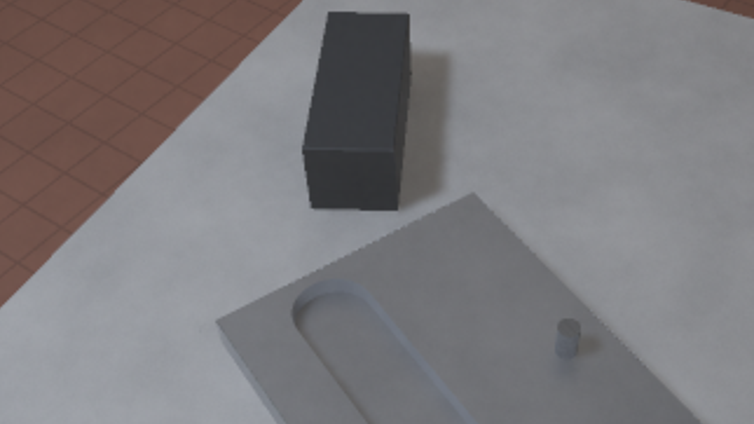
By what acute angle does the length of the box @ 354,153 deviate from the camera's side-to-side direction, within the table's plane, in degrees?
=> 85 degrees
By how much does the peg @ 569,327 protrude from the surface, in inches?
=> 0.6 inches
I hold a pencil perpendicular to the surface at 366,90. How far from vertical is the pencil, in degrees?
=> 0 degrees
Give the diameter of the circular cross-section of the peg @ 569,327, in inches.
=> 0.4 inches
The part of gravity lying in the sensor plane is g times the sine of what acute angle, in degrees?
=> 44 degrees
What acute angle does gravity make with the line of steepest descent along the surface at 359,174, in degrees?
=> 0 degrees
